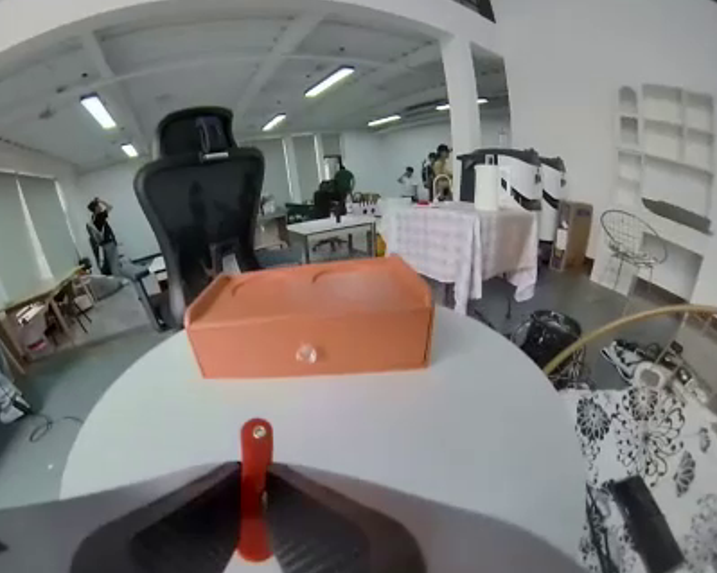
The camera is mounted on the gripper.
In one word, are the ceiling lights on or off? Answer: On
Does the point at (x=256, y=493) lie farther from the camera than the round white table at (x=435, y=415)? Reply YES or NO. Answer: NO.
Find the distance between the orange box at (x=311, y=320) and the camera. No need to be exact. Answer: 9 inches.
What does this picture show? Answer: A wide-angle view of a large room with an orange box on a round white table, a black office chair behind it, and several people in the background.
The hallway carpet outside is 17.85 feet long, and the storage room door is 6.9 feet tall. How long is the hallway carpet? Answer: 17.85 feet
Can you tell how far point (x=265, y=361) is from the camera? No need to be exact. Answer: 10 inches.
